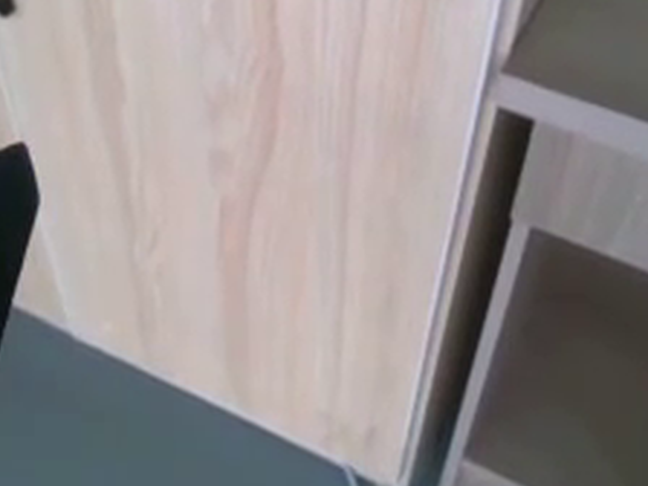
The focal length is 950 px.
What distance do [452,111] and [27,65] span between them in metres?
0.384

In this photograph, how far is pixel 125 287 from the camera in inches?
39.45

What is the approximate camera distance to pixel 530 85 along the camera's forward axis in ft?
1.933

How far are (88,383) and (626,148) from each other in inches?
31.40

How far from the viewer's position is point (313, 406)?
0.997 m

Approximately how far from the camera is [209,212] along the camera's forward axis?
835 millimetres

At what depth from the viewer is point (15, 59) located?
2.645ft

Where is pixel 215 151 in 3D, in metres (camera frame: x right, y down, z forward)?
(-0.087, -0.072, 0.770)

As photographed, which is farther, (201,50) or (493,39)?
(201,50)

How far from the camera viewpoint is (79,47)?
756 mm

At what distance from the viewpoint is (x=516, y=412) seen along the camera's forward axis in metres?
1.051

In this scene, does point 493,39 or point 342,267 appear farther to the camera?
point 342,267

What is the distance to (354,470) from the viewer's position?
1.065 m

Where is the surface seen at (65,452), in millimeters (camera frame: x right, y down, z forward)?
(-304, 249, 1130)

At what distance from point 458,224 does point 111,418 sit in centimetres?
61.2

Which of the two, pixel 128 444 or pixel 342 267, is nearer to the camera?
pixel 342 267

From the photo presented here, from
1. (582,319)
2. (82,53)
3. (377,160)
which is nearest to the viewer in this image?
(377,160)

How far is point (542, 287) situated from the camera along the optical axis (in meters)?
1.131

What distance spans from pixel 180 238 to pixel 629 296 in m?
0.554

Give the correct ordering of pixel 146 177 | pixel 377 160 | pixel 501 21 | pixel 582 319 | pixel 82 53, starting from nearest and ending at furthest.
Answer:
pixel 501 21 → pixel 377 160 → pixel 82 53 → pixel 146 177 → pixel 582 319

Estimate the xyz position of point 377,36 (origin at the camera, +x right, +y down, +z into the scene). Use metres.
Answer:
(0.035, -0.132, 0.613)

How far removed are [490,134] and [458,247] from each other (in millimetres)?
123

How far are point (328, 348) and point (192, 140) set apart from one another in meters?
0.253
